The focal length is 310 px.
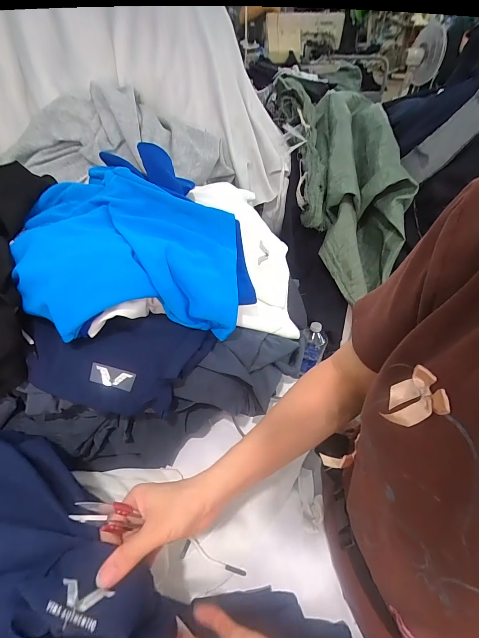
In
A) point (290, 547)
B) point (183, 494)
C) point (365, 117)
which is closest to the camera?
point (183, 494)

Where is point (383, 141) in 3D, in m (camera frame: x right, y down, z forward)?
(0.424, -0.523, 0.917)

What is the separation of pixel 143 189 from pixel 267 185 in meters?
0.52

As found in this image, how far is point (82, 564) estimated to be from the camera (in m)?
0.28

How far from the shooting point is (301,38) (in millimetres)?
1723

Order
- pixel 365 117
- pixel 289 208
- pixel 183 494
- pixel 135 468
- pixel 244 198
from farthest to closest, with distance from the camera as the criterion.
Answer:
pixel 365 117
pixel 289 208
pixel 244 198
pixel 135 468
pixel 183 494

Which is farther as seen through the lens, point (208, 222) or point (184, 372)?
point (208, 222)

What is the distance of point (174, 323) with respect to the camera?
0.44 meters

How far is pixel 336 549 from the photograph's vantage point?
1.208ft

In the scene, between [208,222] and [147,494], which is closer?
[147,494]

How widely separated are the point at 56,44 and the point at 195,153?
433 mm

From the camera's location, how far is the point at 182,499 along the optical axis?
30.2 centimetres

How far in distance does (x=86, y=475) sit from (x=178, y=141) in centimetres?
71.0

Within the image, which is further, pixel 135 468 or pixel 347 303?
pixel 347 303

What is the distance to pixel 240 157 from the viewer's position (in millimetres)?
870

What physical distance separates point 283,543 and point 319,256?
0.71m

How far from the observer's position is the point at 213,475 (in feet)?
1.04

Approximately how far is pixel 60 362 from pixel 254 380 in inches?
10.49

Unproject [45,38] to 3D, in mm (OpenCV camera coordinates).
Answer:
(-466, -674, 750)

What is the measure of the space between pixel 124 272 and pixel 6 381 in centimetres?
22.7

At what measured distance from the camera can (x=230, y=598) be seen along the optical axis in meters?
0.36

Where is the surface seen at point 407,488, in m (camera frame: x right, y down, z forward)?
(0.115, 0.116, 0.213)

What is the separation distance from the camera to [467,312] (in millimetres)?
196
